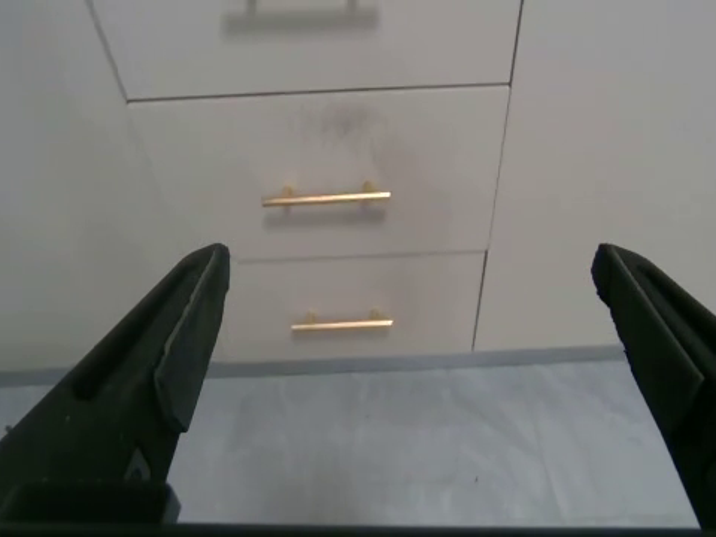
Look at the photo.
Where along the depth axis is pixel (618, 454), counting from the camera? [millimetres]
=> 686 mm or so.
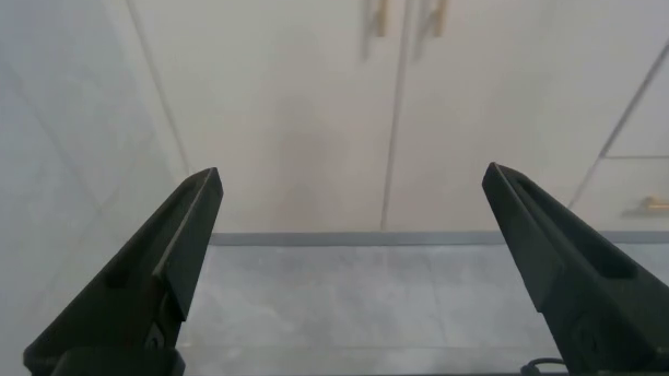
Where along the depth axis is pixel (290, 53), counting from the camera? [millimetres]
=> 508 mm or so.
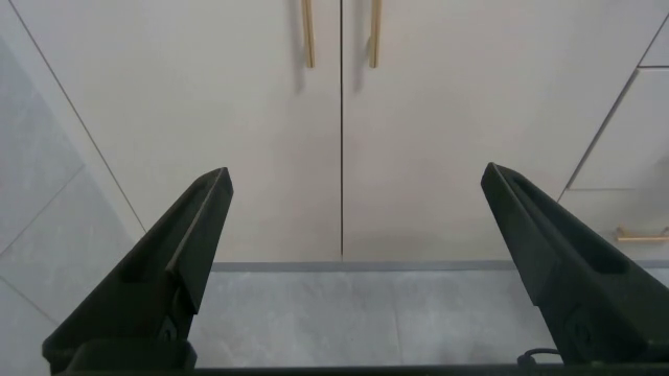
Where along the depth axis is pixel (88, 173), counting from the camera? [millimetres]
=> 558 mm or so.
